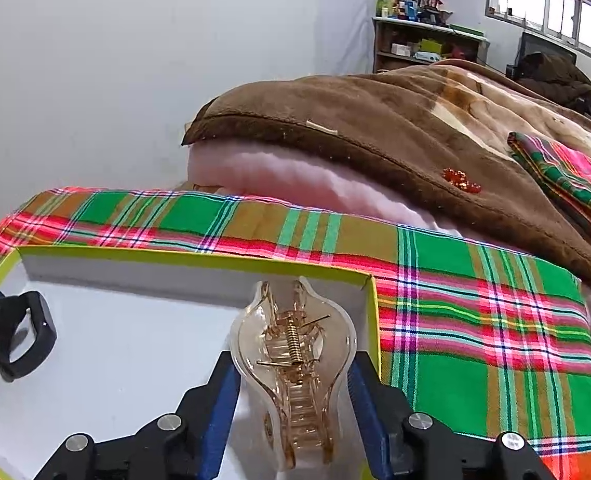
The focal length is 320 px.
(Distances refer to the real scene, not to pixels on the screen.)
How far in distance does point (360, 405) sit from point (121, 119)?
40.65 inches

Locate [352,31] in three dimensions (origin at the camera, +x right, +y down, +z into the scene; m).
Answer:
(0.337, -1.265, 1.607)

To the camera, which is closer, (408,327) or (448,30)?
(408,327)

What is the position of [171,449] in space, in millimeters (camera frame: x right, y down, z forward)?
(-31, 51, 62)

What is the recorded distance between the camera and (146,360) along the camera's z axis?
153mm

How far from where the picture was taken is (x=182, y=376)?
0.482ft

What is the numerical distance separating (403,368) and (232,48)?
4.124 ft

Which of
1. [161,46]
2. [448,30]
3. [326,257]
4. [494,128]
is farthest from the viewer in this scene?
[448,30]

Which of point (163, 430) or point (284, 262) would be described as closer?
point (163, 430)

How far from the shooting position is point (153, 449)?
5.9cm

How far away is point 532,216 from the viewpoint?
1.015ft

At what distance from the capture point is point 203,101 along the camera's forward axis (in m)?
1.074

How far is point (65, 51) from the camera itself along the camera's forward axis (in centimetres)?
58.3

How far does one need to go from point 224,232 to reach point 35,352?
0.533 feet

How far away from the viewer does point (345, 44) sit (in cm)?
160.9

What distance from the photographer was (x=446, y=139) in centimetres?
43.0

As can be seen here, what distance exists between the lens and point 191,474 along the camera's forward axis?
56 mm

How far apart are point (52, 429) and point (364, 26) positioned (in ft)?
7.293

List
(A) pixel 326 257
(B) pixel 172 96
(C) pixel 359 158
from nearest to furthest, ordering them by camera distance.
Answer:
(A) pixel 326 257
(C) pixel 359 158
(B) pixel 172 96

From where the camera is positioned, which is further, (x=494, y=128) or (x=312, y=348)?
(x=494, y=128)

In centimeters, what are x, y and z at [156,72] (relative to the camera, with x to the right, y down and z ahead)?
(-43.9, -55.6, 86.5)

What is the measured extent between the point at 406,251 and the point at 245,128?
26.4 cm

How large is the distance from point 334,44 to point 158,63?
107.0 centimetres
